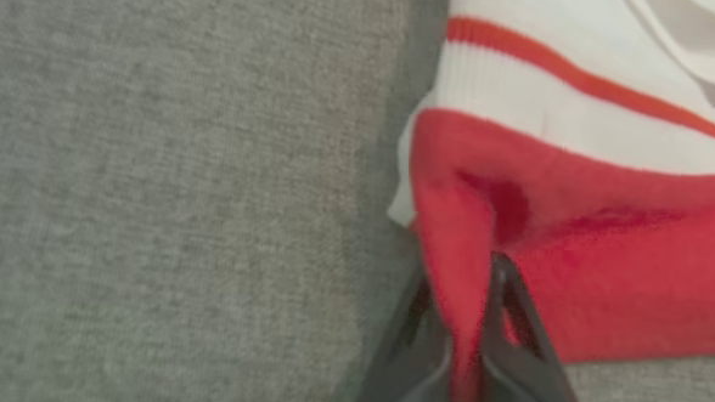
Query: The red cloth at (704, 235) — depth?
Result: Approximately 12.5 centimetres.
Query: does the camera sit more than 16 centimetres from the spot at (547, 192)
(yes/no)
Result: No.
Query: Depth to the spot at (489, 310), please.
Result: Approximately 8.8 centimetres.
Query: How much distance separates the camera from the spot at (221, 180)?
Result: Approximately 10.3 centimetres.
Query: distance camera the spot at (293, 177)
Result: Approximately 10.7 centimetres.
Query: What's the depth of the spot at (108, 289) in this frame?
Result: Approximately 9.0 centimetres.
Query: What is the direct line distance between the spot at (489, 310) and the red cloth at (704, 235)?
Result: Approximately 7.0 centimetres.
